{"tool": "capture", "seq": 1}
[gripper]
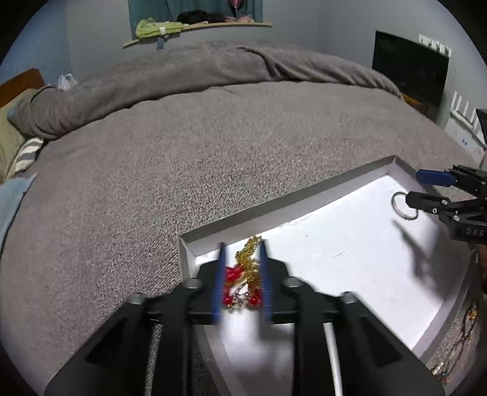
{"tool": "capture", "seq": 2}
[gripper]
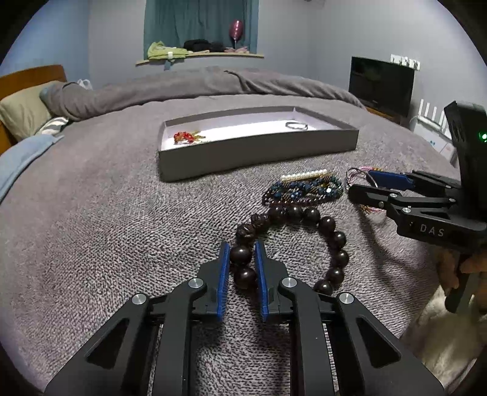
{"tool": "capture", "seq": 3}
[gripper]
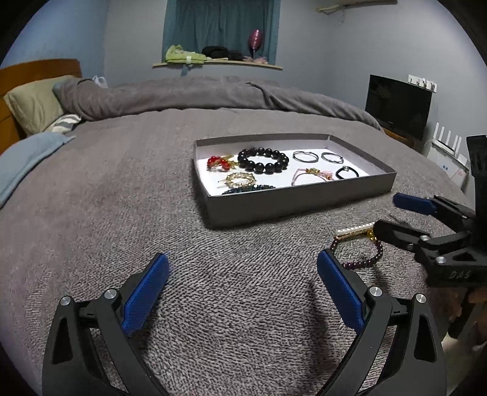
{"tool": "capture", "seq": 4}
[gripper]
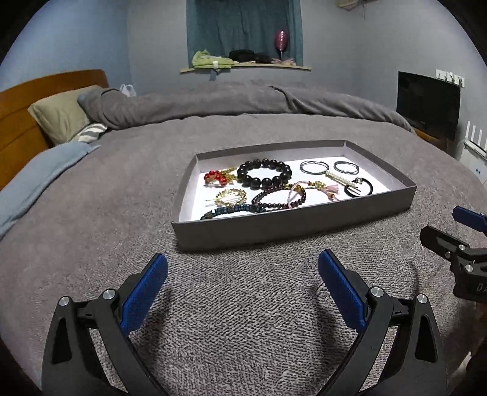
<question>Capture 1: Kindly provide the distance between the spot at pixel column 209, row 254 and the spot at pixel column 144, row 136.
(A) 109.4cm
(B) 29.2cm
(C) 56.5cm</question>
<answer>B</answer>
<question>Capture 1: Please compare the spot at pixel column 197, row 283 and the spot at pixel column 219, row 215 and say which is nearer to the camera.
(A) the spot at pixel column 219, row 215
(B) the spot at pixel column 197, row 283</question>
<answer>B</answer>
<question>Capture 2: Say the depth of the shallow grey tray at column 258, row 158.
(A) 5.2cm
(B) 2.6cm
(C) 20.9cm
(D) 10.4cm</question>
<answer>C</answer>
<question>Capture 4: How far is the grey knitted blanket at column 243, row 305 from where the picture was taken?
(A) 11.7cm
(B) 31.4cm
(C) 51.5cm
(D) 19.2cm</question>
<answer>A</answer>
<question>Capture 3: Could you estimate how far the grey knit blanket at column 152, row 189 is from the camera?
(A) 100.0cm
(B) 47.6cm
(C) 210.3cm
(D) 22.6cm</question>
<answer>D</answer>
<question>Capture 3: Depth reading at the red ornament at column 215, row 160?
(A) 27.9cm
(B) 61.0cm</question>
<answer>A</answer>
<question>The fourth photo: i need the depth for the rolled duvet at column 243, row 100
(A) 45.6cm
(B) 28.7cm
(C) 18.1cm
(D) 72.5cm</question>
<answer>D</answer>
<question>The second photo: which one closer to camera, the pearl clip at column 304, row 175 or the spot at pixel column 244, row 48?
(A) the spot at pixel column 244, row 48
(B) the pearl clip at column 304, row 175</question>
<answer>B</answer>
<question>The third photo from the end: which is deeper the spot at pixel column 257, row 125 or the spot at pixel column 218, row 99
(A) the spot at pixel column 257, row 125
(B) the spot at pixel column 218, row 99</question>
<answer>B</answer>
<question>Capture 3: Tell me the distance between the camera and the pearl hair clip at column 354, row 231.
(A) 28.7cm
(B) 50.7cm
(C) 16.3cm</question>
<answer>C</answer>
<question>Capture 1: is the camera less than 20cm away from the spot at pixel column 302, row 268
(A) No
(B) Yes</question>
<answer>B</answer>
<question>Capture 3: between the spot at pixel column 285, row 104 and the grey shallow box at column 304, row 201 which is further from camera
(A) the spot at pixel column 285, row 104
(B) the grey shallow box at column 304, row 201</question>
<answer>A</answer>
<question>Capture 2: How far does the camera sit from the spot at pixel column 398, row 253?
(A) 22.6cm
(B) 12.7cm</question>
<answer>B</answer>
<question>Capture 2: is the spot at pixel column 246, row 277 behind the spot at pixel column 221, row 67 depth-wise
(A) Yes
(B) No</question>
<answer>B</answer>
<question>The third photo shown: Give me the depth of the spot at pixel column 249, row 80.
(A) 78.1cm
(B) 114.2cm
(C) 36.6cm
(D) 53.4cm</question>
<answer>B</answer>
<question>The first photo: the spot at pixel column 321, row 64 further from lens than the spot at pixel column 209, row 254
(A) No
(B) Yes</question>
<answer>B</answer>
